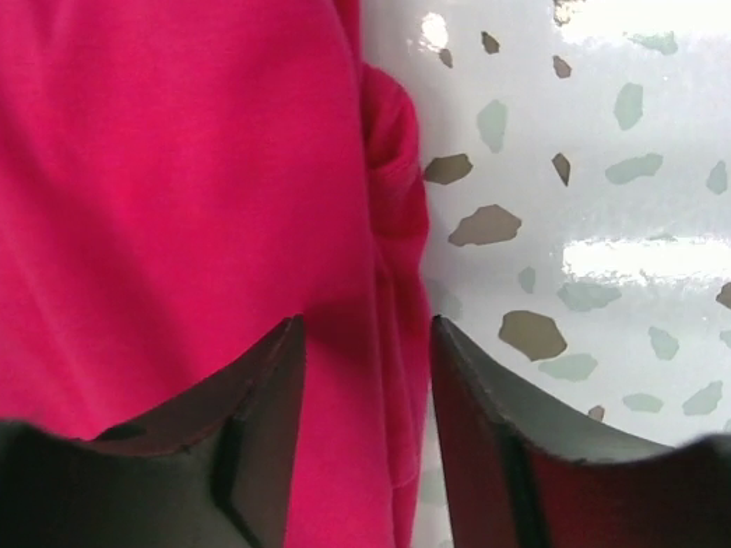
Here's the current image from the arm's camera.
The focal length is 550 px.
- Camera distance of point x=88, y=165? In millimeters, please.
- 155mm
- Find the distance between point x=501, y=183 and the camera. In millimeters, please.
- 156mm
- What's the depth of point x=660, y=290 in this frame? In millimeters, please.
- 158mm
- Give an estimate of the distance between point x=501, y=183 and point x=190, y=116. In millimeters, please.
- 86mm
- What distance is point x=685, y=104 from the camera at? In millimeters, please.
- 138mm
